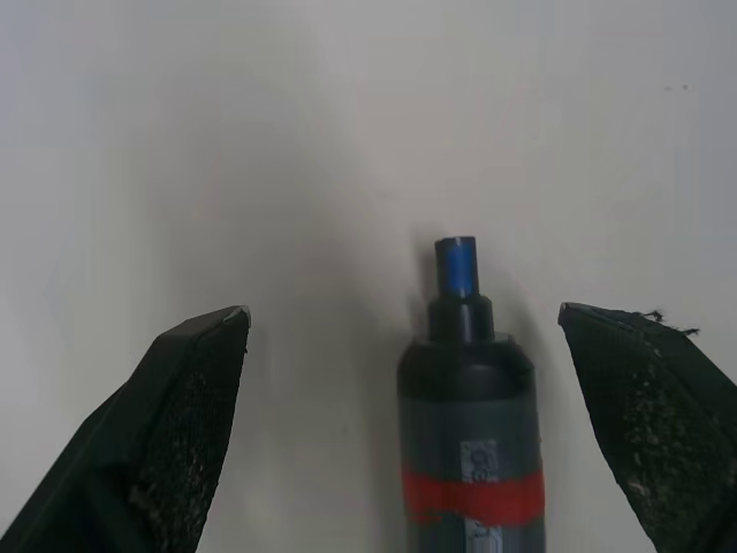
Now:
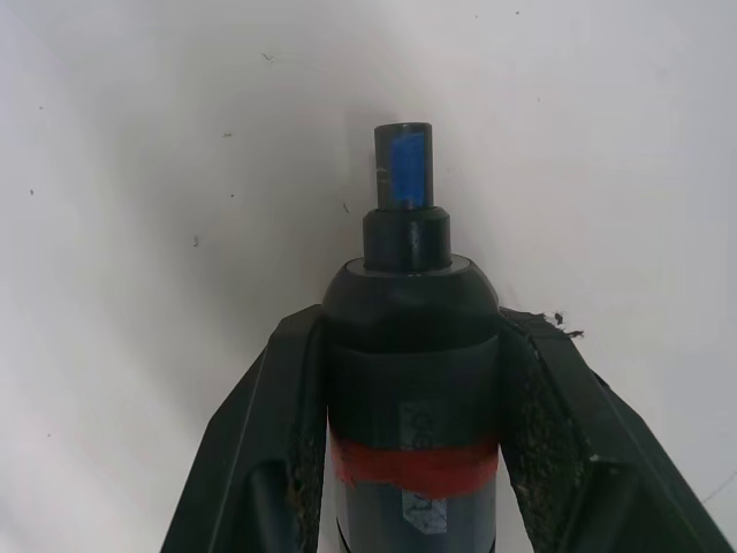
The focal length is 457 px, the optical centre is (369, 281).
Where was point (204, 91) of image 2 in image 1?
[287, 181]
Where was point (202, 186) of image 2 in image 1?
[276, 250]
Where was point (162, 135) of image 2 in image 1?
[251, 210]
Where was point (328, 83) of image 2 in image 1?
[381, 181]
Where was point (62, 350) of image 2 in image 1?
hidden
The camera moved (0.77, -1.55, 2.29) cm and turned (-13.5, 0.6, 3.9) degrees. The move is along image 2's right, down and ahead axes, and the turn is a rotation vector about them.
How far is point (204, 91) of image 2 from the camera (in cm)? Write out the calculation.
In image 1: (287, 181)
Lens distortion: small
With the camera's turn undone = (287, 181) rotated by (13.5, -0.6, -3.9) degrees = (264, 66)
Parallax in x = 264 - 204 = 60 px
Pixels from centre = 264 - 369 = -105 px
Depth = (focal length * move right - pixels from centre * move ahead) / parallax = (457 * 0.77 - (-105) * 2.29) / 60 = (351.89 - (-240.45)) / 60 = 592.34 / 60 = 9.9 cm
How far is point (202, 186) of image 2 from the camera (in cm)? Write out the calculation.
In image 1: (276, 250)
Lens distortion: small
With the camera's turn undone = (276, 250) rotated by (13.5, -0.6, -3.9) degrees = (261, 145)
Parallax in x = 261 - 202 = 59 px
Pixels from centre = 261 - 369 = -108 px
Depth = (focal length * move right - pixels from centre * move ahead) / parallax = (457 * 0.77 - (-108) * 2.29) / 59 = (351.89 - (-247.32)) / 59 = 599.21 / 59 = 10.2 cm
